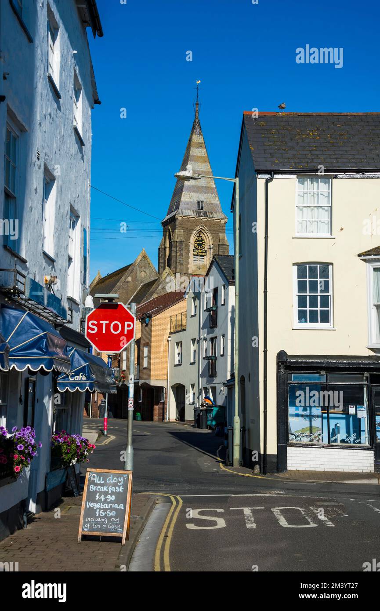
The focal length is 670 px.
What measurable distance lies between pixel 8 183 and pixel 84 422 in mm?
36951

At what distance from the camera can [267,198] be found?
2188cm

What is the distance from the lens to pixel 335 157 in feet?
73.3

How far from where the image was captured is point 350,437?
68.3ft

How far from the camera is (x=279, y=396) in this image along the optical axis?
68.1 feet

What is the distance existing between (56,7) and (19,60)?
3465 mm

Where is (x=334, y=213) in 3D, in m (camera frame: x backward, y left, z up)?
(-21.83, -4.72, 2.99)

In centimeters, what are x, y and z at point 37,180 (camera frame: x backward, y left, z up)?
(-1148, 263, 214)

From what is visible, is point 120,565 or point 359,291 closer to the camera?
point 120,565

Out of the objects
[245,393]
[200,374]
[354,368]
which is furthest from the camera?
[200,374]

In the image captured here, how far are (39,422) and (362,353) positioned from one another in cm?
1211

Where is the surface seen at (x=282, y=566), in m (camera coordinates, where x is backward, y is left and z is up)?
(-8.33, -1.16, -3.25)

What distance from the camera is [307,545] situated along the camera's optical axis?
9.63 m

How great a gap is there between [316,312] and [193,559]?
44.9ft

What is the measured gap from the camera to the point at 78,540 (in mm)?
9617

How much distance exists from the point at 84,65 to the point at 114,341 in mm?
7710

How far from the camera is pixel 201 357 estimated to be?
45.8 meters

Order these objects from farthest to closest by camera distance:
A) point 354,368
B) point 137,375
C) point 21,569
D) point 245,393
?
point 137,375 > point 245,393 > point 354,368 > point 21,569

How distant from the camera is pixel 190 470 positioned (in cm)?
2081

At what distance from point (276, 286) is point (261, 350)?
2.13 m

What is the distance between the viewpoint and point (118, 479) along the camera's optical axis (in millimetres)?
9938
